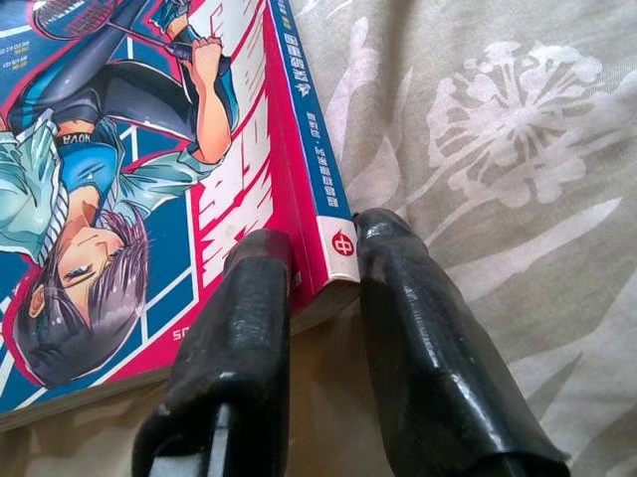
Input: distance camera the surface at column 515, row 99
Output: About 12.0 centimetres
Input: What's the depth of the surface at column 401, row 267 in this frame?
Output: About 7.3 centimetres
Input: Report the depth value at the surface at column 485, row 98.
Output: About 12.3 centimetres
Input: What is the distance between the camera and the surface at column 332, row 312?
Output: About 10.1 centimetres
Input: Work out how far the surface at column 155, row 183 is from the surface at column 515, row 99.
Output: About 12.2 centimetres
Input: Could you tell me how far apart the surface at column 332, row 312 and the surface at column 579, row 127 really are?
Output: About 8.8 centimetres
Input: Which one is more in the foreground, the surface at column 579, row 127 or the surface at column 155, row 183?
Output: The surface at column 579, row 127
Input: What depth does the camera see the surface at column 535, row 78 at?
Output: About 12.2 centimetres
